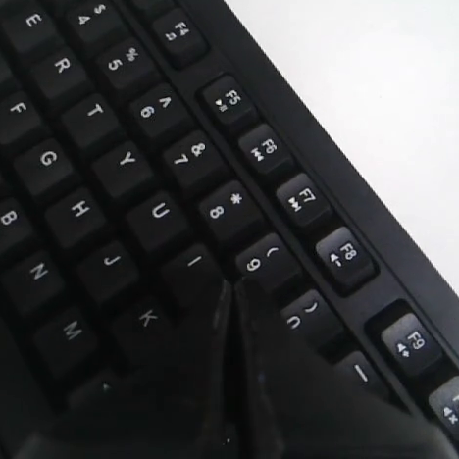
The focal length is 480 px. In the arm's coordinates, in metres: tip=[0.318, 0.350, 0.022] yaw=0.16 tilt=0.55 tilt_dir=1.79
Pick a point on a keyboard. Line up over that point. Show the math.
Keyboard: at (107, 165)
Spot straight below the gripper: (232, 337)
Offset right in the picture ~ -0.038 m
Offset up in the picture ~ 0.049 m
Picture right, in the arm's axes = (cos(yaw), sin(yaw)) = (cos(0.16), sin(0.16)) = (0.987, 0.159)
Picture up, in the arm's axes = (-sin(yaw), cos(yaw)) = (-0.159, 0.987)
Move = offset right * picture right + offset up * picture up = -0.038 * (0.987, 0.159) + 0.049 * (-0.159, 0.987) = (-0.045, 0.042) m
Goal = tip + move = (0.318, 0.350) + (-0.045, 0.042) = (0.273, 0.392) m
Distance to move = sqrt((-0.045)**2 + 0.042**2) = 0.062 m
Lined up before the move (within 0.02 m)? 0.062 >= 0.02, so no
